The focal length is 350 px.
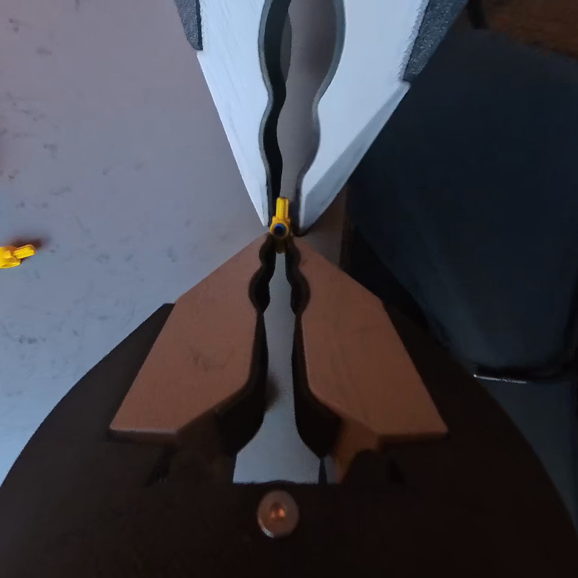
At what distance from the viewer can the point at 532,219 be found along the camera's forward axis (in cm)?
26.1

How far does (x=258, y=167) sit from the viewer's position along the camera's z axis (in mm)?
119

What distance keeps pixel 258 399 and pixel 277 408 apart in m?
0.089

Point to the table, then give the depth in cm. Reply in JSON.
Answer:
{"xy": [83, 135], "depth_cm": 15.4}

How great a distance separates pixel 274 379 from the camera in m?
0.160

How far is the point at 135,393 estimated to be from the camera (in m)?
0.072

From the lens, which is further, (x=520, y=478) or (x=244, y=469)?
(x=244, y=469)

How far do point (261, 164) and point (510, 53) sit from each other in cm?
27.2

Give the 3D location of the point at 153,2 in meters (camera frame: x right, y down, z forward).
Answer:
(-0.064, -0.135, 0.155)

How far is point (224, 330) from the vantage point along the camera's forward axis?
0.285 feet

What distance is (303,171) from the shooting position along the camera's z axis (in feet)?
0.384

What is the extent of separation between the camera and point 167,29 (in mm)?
156

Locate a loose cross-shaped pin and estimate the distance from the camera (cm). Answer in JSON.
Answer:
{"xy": [6, 257], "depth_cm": 14.5}

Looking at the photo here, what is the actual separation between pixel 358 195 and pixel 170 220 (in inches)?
7.30

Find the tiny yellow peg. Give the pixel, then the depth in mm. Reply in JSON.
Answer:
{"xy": [279, 226], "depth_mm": 133}

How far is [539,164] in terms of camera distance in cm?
25.9

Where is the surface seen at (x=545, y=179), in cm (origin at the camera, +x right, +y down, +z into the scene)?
(19.0, -8.2, 25.9)

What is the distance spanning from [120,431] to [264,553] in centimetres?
3.4
